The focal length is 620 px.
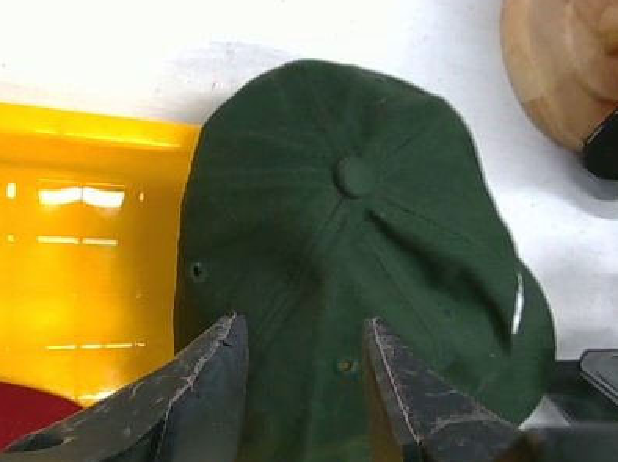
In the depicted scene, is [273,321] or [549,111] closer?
[273,321]

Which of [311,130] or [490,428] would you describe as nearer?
[490,428]

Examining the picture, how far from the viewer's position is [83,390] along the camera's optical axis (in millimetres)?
289

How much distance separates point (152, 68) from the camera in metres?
0.310

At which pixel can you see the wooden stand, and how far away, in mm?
(573,24), 401 mm

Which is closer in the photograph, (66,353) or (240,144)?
(240,144)

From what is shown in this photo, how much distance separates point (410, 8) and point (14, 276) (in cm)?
26.7

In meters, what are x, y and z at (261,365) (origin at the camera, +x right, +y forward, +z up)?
(-0.017, 0.224, -0.050)

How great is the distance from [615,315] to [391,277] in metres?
0.306

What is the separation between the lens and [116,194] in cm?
29.9

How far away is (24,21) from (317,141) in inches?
6.16

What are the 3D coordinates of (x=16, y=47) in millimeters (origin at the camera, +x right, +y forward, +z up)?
(-132, 284, 83)

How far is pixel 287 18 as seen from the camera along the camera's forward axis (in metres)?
0.343

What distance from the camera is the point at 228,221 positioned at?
0.761 feet

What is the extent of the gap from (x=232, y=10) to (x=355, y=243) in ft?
0.565

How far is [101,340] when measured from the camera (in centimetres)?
29.3

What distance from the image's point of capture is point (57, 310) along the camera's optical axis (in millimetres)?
285

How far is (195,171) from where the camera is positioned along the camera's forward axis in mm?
242
